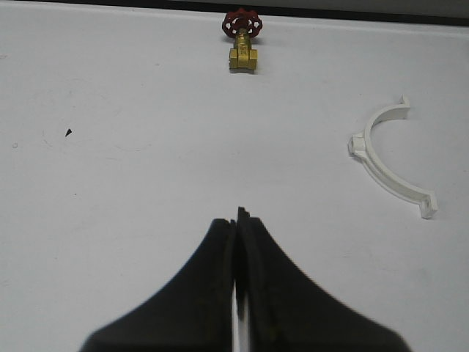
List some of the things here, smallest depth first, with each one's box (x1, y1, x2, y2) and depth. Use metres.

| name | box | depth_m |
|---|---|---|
| white curved plastic part | [348, 96, 437, 219] | 0.385 |
| brass valve | [222, 8, 262, 70] | 0.466 |

